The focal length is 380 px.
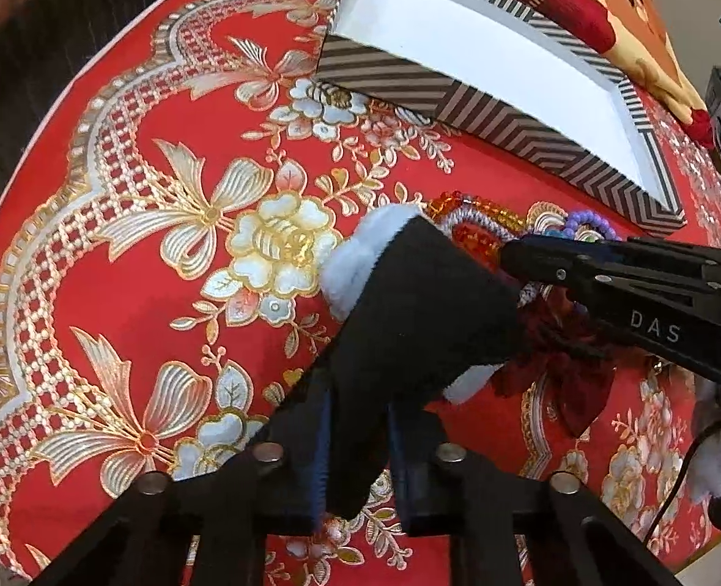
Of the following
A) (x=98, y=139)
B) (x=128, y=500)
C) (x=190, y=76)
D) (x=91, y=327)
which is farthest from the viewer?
(x=190, y=76)

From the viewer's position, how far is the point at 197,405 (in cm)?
13.5

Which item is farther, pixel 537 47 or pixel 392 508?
pixel 537 47

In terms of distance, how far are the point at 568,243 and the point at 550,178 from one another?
9.5 centimetres

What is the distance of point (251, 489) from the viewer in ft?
0.216

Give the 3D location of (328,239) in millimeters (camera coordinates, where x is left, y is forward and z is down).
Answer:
(15, 173, -25)

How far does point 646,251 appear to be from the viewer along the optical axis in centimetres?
15.4

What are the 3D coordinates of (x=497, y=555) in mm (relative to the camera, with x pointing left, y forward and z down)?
(-23, 50, 44)

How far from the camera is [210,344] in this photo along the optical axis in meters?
0.144

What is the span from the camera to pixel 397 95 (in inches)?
8.08

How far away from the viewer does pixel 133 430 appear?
0.124m

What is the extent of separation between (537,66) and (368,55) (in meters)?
0.229

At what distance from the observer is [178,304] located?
14.5 cm

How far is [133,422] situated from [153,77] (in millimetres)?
193

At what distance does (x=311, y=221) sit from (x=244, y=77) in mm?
109

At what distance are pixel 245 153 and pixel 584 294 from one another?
16.8 centimetres

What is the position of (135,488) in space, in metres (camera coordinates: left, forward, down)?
(0.048, 0.063, 0.042)

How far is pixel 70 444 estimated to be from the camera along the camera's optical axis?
4.43 inches

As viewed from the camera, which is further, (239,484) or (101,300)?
(101,300)

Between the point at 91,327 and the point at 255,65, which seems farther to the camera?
the point at 255,65

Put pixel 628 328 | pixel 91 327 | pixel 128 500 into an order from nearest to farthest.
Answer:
1. pixel 128 500
2. pixel 628 328
3. pixel 91 327

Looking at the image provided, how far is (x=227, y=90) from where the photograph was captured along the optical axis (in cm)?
18.6

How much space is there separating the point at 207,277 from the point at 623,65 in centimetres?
62.1
